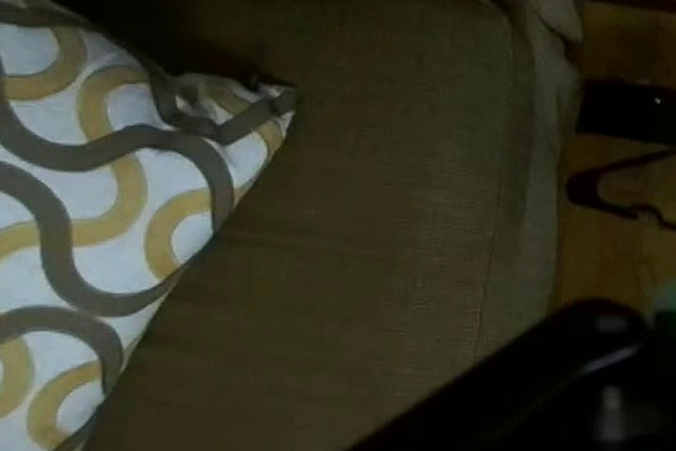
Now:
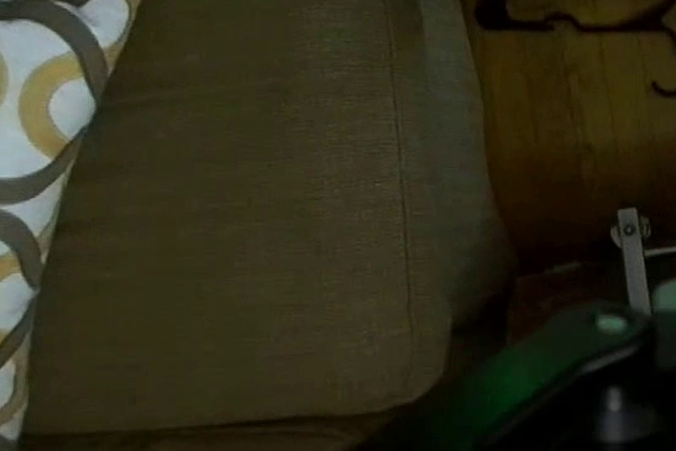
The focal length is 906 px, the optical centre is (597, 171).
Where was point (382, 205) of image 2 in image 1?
hidden
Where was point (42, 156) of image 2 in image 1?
[152, 277]
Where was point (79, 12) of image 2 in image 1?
[223, 152]
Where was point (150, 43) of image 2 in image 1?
[276, 188]
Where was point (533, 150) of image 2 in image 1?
hidden
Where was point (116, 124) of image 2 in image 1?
[225, 255]
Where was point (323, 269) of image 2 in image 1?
hidden
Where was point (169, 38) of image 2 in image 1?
[295, 188]
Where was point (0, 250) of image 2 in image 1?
[89, 358]
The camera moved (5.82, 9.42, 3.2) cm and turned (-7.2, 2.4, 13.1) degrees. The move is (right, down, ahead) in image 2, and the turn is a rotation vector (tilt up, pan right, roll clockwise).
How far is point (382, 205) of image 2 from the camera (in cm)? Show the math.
Match in image 1: hidden, so can't triangulate
Depth: about 78.7 cm
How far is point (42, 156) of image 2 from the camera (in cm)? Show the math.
Match in image 1: (152, 277)
Lens distortion: small
Corrected for the turn = (152, 277) rotated by (7.2, -2.4, -13.1) degrees = (134, 268)
Disparity in y = 268 - 156 = 112 px
Pixels from centre = 268 - 171 = 97 px
Depth = (focal length * move down - pixels from centre * move ahead) / disparity = (906 * 9.42 - 97 * 3.2) / 112 = (8534.52 - 310.4) / 112 = 8224.12 / 112 = 73.4 cm
